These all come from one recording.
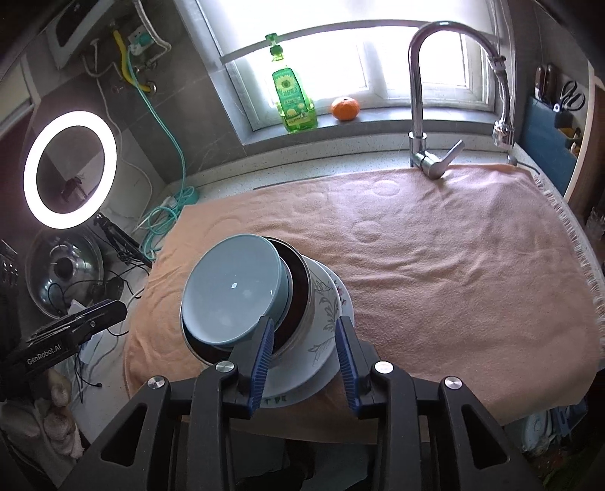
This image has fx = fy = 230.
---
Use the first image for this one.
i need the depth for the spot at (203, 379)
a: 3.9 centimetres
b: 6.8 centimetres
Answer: b
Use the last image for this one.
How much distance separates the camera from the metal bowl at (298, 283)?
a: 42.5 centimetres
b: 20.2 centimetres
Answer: b
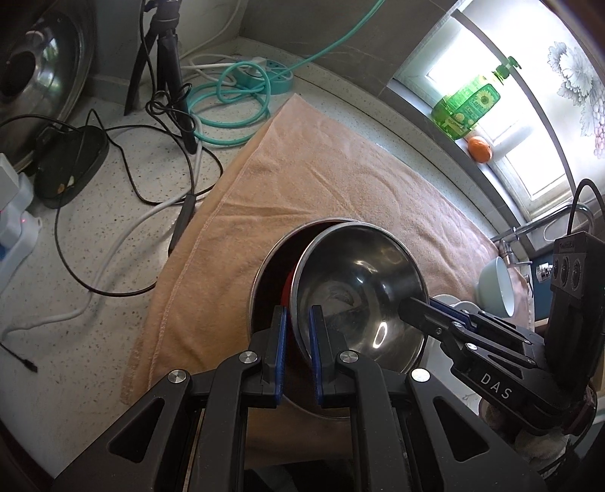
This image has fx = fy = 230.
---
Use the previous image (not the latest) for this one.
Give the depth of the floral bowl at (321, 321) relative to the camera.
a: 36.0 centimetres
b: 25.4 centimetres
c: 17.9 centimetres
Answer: b
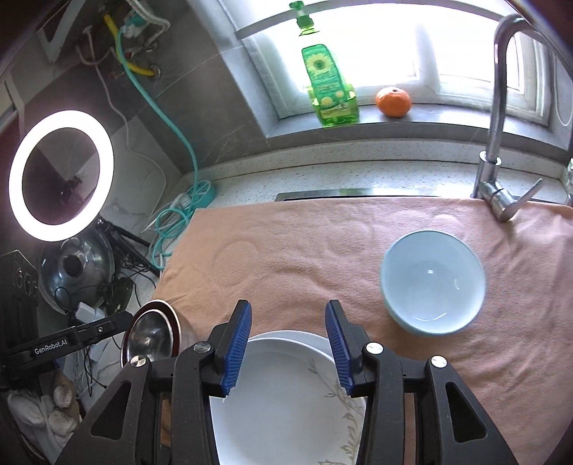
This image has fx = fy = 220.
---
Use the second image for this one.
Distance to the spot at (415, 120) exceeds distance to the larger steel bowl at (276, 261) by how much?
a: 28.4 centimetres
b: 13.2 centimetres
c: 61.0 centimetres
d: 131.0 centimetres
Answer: a
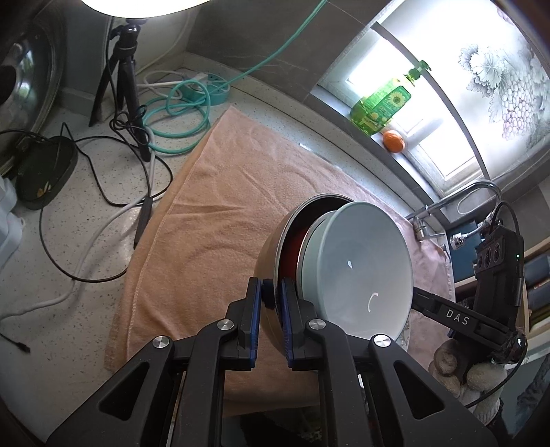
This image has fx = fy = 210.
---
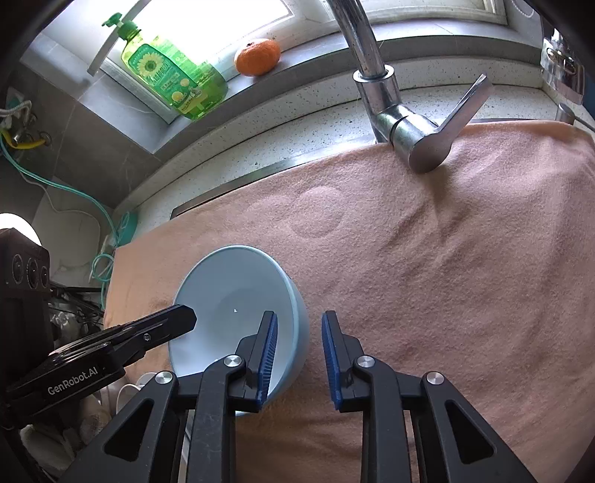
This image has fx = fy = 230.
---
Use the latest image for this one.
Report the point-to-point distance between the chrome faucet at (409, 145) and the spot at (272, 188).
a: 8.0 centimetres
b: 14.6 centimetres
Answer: b
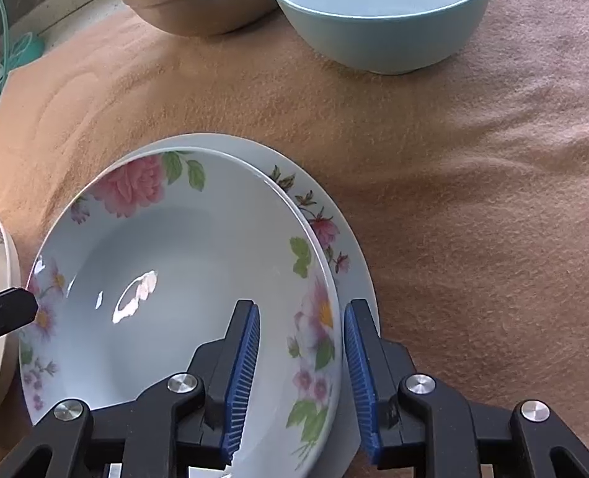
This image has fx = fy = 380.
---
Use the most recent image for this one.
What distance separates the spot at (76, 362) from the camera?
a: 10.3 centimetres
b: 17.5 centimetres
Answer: b
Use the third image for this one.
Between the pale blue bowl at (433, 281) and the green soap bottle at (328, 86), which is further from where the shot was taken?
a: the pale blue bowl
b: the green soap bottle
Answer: b
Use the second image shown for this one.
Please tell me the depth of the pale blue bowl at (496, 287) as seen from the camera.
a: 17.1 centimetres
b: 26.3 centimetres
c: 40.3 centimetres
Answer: b
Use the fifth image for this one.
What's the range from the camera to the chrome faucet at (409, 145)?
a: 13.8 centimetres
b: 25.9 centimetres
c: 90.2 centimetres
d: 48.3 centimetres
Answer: a
